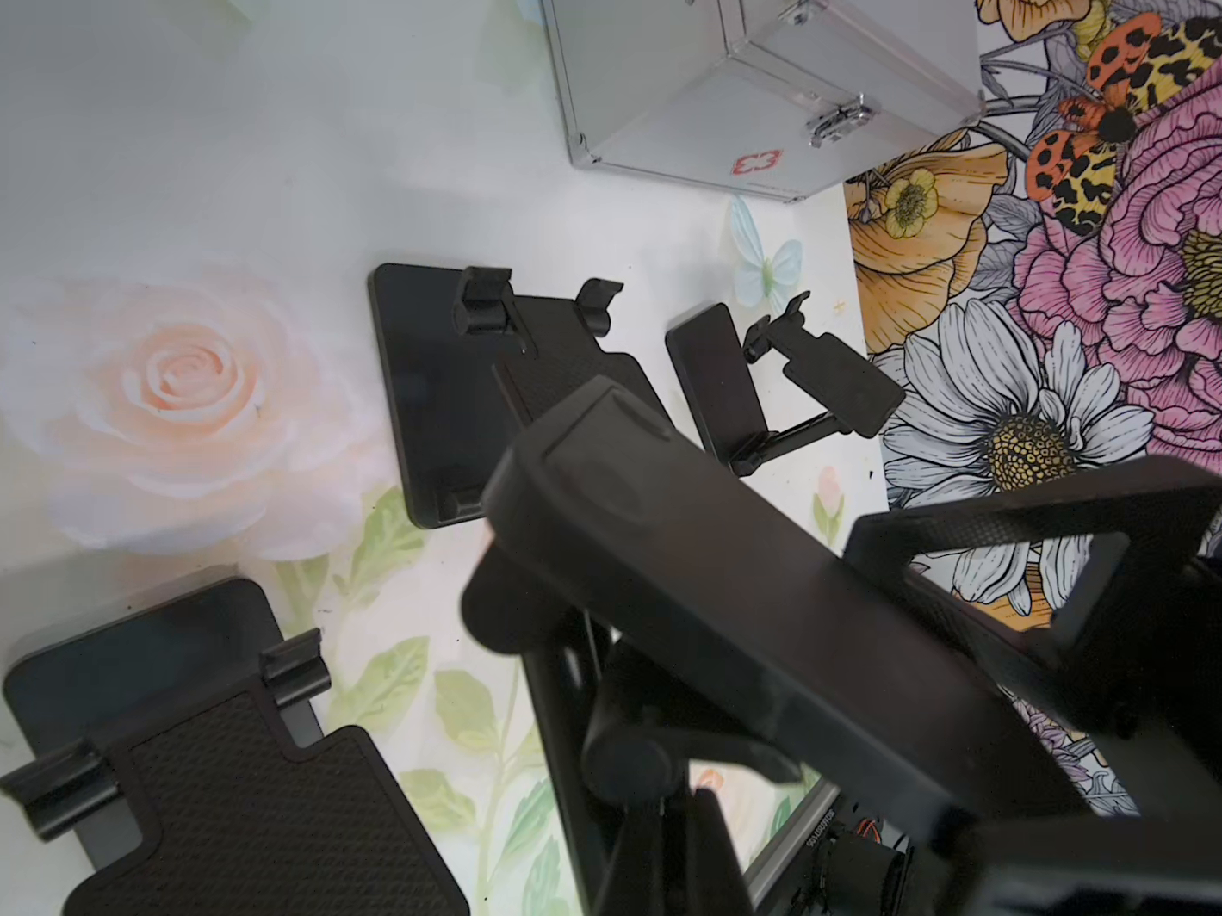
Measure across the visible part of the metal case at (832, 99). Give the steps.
True size ≈ 27.8 cm
Edges: (561, 99), (980, 99)
Apparent size = 980 - 561 = 419 px
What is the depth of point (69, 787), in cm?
14.7
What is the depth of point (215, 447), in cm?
22.5
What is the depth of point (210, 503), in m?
0.223
